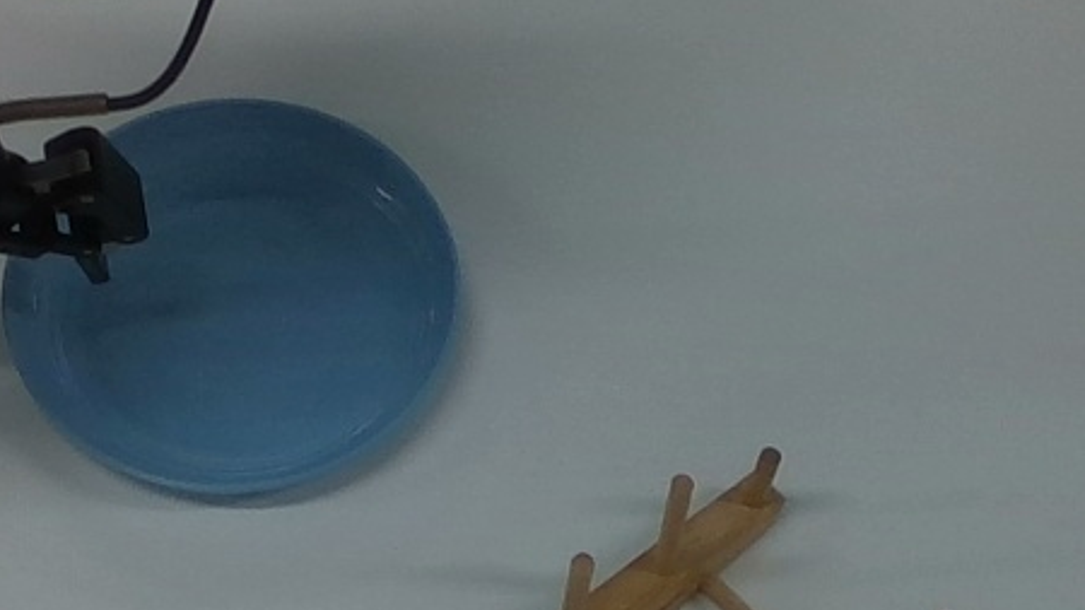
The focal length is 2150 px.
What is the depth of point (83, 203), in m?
0.811
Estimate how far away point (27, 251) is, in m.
0.839
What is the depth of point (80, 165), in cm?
80.5
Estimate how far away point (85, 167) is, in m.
0.805
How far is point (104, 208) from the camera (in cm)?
82.2
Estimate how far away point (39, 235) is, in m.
0.835
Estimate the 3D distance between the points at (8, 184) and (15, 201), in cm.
1.4
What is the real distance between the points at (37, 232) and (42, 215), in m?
0.007
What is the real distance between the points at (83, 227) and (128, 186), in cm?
2.4
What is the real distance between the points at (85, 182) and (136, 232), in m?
0.050
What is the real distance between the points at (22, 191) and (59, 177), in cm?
1.4
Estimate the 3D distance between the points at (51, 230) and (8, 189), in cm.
5.0
